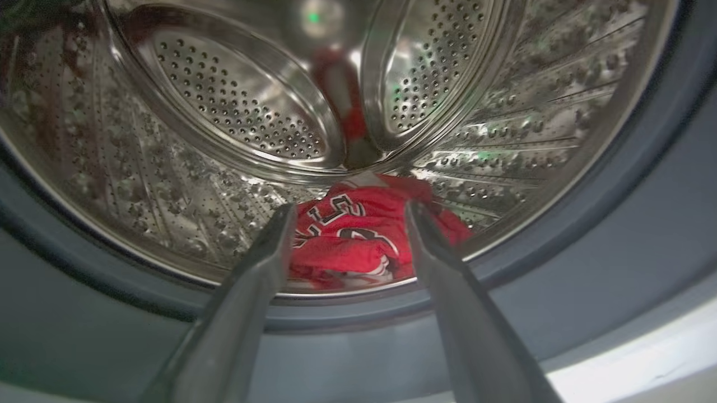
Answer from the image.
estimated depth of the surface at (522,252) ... 8 in.
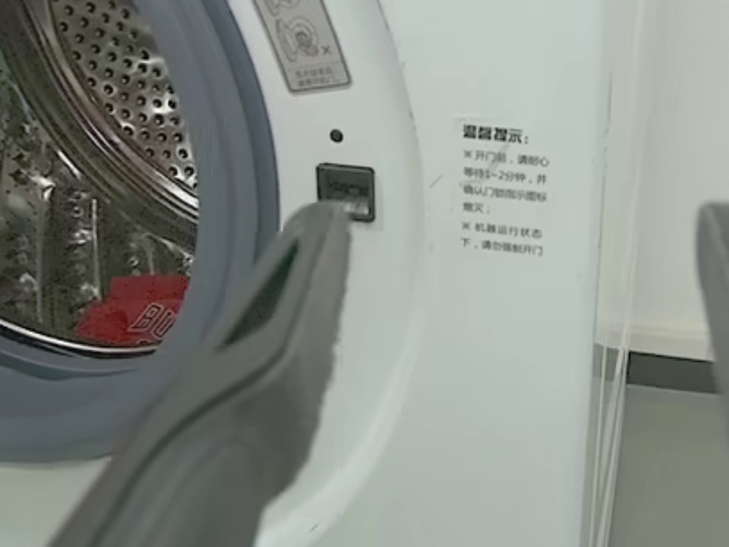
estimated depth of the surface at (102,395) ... 17 in.
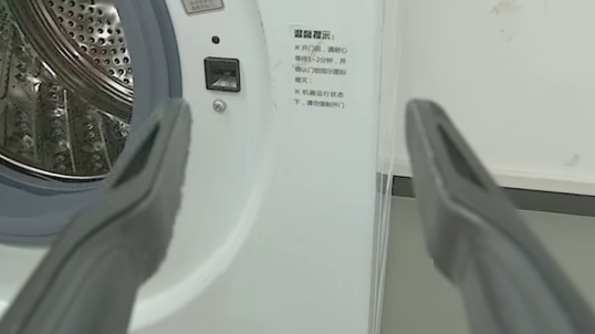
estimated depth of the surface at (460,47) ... 35 in.
